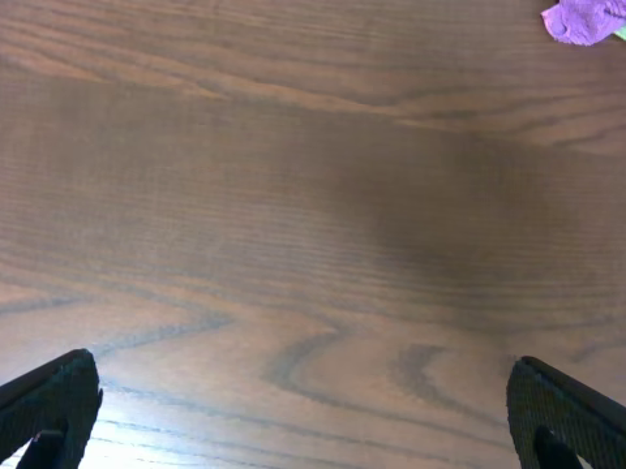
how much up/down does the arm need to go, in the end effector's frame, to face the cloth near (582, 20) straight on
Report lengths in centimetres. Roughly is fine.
9 up
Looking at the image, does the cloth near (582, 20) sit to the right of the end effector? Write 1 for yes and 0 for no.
1
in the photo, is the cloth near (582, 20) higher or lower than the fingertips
higher
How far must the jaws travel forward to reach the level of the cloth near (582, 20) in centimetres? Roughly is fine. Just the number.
35
